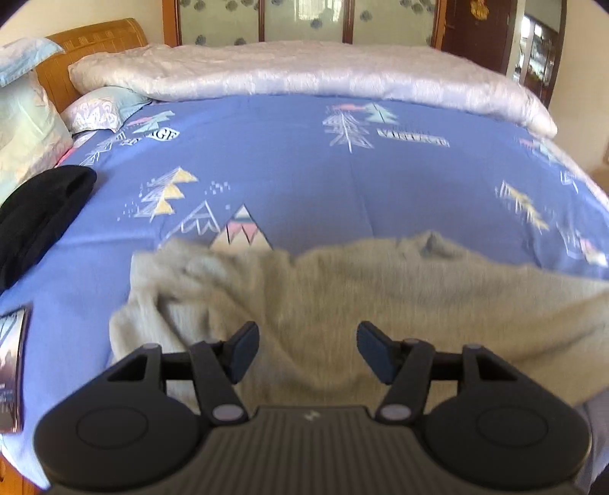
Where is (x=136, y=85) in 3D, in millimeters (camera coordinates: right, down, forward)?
(-580, -587, 673)

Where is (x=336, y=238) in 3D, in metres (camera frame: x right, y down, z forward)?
(0.027, -0.026, 0.310)

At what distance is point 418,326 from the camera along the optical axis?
0.212 metres

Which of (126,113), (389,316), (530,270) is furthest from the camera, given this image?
(126,113)

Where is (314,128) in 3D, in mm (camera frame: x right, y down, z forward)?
(5, -273, 533)

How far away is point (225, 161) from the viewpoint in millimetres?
430

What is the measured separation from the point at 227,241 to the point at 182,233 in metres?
0.059

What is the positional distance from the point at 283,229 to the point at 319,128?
1.055ft

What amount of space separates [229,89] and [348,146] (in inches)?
19.19

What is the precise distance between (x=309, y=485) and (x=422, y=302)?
20.3 cm

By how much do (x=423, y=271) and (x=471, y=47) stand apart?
258.6 cm

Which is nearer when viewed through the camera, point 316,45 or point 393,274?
point 393,274

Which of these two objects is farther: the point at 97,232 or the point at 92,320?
the point at 97,232

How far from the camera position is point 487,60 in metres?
1.667

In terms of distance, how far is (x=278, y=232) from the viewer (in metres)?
0.317

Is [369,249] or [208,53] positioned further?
[208,53]

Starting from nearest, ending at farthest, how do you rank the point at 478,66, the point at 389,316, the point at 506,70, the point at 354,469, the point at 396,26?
1. the point at 354,469
2. the point at 389,316
3. the point at 478,66
4. the point at 396,26
5. the point at 506,70

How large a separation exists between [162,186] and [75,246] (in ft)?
0.531

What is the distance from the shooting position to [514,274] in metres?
0.244

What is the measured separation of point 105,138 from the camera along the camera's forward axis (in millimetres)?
553

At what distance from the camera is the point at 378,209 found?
350mm

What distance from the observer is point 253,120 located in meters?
0.559

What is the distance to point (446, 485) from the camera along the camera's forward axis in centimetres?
3.6
